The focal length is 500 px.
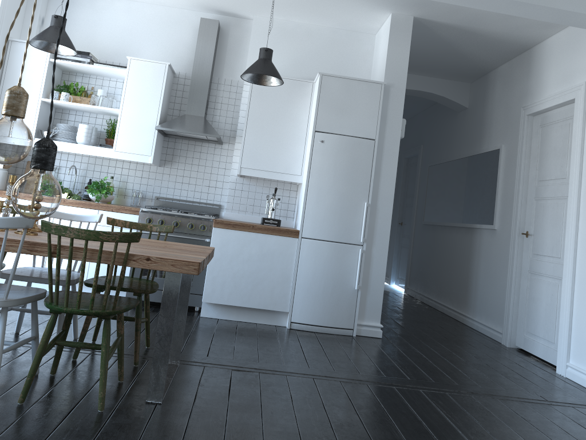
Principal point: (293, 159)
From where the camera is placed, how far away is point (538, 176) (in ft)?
16.5

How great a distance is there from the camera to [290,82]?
507 centimetres

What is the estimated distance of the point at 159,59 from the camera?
551 centimetres

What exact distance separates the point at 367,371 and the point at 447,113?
16.2 feet

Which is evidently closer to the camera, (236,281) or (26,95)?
(26,95)

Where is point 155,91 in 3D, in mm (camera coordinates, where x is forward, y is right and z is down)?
(5090, -1384, -691)

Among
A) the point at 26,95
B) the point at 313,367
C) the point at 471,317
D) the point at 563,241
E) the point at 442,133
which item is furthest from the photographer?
the point at 442,133

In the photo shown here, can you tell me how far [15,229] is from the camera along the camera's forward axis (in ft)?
9.40

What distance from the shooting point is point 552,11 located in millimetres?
3567

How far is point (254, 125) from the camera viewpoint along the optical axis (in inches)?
197

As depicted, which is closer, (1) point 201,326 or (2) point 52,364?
(2) point 52,364

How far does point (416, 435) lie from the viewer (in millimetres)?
2508

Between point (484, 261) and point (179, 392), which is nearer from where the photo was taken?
point (179, 392)

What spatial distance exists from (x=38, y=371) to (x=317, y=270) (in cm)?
248

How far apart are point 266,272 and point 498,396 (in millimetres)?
2078

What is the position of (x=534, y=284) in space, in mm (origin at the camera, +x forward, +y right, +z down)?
(4813, 2309, 1189)

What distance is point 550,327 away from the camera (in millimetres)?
4479

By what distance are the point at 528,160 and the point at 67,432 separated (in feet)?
15.5

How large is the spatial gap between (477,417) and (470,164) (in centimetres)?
404

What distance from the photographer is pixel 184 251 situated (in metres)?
2.94

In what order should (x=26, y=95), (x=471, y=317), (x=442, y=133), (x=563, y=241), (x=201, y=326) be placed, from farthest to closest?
(x=442, y=133)
(x=471, y=317)
(x=563, y=241)
(x=201, y=326)
(x=26, y=95)

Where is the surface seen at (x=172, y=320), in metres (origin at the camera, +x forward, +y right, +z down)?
(2.53, -0.60, 0.81)

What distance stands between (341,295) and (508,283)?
6.03 ft
